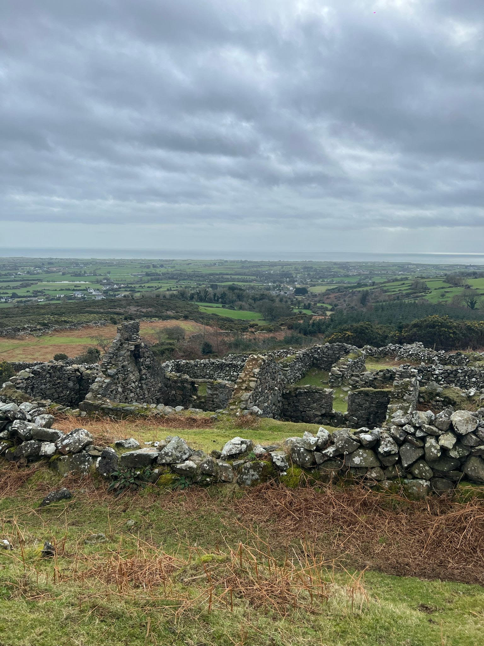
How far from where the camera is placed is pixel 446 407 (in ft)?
42.1

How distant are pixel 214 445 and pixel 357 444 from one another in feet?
12.1

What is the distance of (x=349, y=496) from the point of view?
5.46 metres

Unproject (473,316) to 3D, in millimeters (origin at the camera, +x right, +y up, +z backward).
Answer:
(35112, 981, -52031)

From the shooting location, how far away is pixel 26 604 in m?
2.91

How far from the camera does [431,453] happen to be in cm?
547

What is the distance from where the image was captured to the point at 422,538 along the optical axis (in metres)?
4.72

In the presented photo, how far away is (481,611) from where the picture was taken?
11.2ft

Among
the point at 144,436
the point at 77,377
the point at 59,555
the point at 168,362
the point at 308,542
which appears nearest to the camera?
the point at 59,555

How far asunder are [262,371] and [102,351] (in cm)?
3794

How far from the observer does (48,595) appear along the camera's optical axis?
306 centimetres

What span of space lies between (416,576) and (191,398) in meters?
11.7

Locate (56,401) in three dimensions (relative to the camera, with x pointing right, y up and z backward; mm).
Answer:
(-7546, -3181, -13914)

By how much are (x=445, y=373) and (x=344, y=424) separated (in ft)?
21.9

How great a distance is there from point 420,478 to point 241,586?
137 inches

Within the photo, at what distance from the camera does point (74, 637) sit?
8.49ft

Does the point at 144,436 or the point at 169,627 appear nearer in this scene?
the point at 169,627

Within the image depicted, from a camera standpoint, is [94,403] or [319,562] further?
[94,403]

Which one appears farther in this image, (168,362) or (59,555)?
(168,362)

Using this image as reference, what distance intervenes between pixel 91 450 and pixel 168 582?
11.6 ft

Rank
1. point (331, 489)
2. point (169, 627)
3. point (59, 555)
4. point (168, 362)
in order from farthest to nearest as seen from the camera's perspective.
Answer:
point (168, 362) > point (331, 489) > point (59, 555) > point (169, 627)

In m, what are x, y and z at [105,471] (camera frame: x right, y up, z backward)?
(-2.43, -2.64, -6.09)

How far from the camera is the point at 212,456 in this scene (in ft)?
21.2
